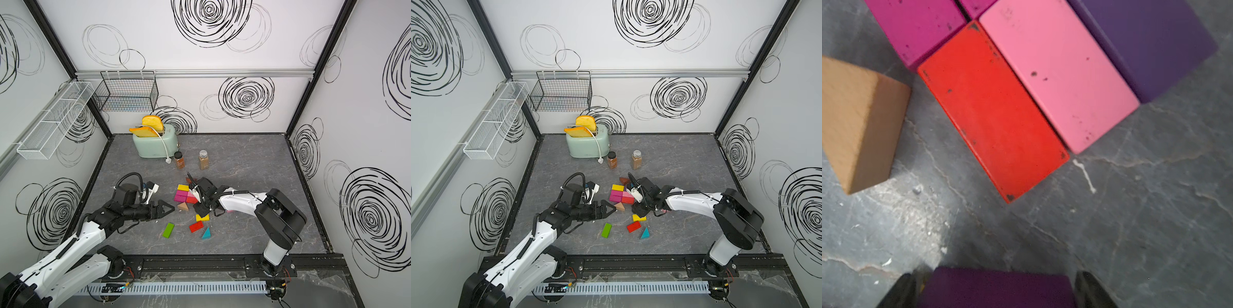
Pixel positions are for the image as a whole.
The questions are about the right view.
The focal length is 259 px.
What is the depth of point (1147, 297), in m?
0.11
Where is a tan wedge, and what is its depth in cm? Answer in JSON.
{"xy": [845, 112], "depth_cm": 8.7}
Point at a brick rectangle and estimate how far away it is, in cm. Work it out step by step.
Position in the image: (1057, 60)
Endpoints: (1024, 84), (1091, 35)
Apparent size = sqrt((1091 - 1024)^2 + (84 - 35)^2) = 83 px
Real size: about 2.9 cm
Distance = focal length * real size / apparent size = 259 * 2.9 / 83 = 9.0 cm
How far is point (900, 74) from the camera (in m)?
0.12
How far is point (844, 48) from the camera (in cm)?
11.7
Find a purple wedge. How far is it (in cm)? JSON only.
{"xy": [994, 304], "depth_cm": 9.1}
